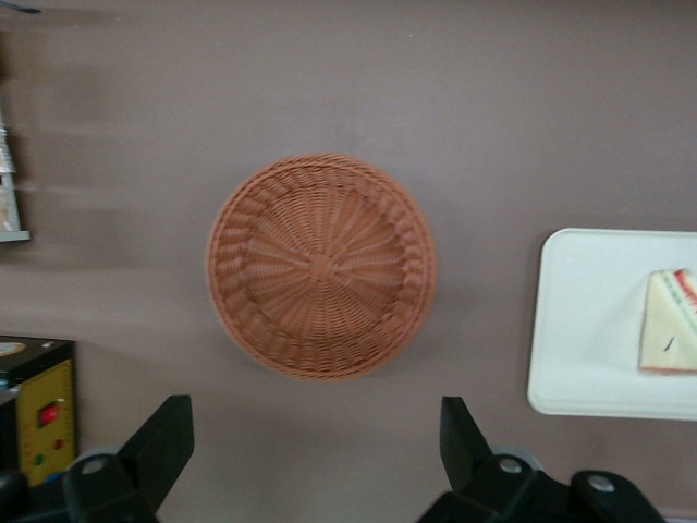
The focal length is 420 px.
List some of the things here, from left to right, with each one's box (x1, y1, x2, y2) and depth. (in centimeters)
1. yellow black box: [0, 336, 77, 486], 55.1 cm
2. brown wicker basket: [207, 154, 437, 380], 57.8 cm
3. white rectangular tray: [528, 229, 697, 421], 57.8 cm

